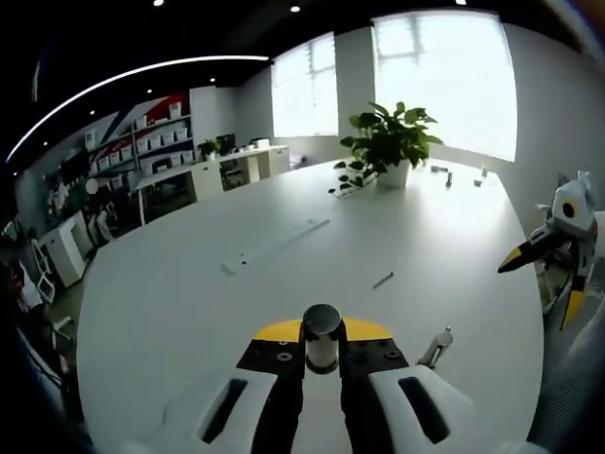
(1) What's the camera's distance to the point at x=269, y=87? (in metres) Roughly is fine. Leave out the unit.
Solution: 3.67
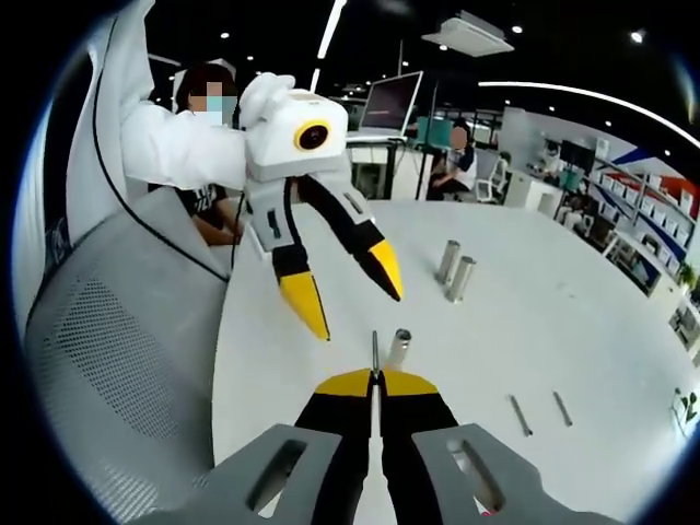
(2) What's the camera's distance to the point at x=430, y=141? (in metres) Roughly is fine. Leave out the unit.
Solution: 1.62
